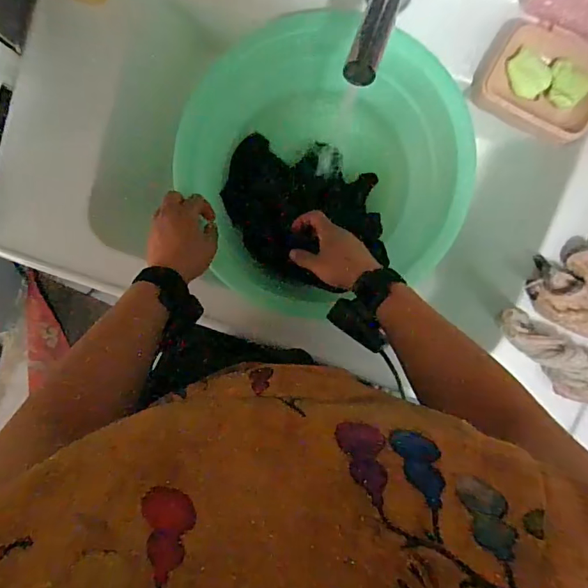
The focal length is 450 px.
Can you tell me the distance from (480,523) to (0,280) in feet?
4.902

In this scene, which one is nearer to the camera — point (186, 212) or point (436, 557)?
point (436, 557)

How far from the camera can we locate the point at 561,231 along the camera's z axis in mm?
560

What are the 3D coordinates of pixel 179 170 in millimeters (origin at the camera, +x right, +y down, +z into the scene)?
(-140, -147, 532)

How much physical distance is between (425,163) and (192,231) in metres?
0.309

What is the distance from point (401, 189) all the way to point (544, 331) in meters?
0.248

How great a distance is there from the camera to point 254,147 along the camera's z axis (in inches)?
25.62

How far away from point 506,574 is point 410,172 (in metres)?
0.539

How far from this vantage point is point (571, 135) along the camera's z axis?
53.3 cm

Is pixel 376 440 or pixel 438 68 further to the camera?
pixel 438 68

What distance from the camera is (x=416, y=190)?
608 millimetres

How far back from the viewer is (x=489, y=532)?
0.173m

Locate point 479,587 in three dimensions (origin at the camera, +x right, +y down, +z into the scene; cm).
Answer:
(6.2, 10.0, 15.8)

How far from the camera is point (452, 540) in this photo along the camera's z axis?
0.170 meters

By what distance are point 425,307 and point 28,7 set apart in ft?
1.814

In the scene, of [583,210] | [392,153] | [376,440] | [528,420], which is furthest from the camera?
[392,153]

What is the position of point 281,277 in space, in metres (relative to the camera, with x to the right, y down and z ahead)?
(-0.021, -0.022, 0.628)

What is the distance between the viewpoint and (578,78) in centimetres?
52.5

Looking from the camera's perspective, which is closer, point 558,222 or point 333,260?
point 333,260

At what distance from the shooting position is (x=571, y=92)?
52.8 centimetres

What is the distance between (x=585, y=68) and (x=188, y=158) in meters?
0.439

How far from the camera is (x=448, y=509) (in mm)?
180

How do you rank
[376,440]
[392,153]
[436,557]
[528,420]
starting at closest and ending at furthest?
[436,557]
[376,440]
[528,420]
[392,153]
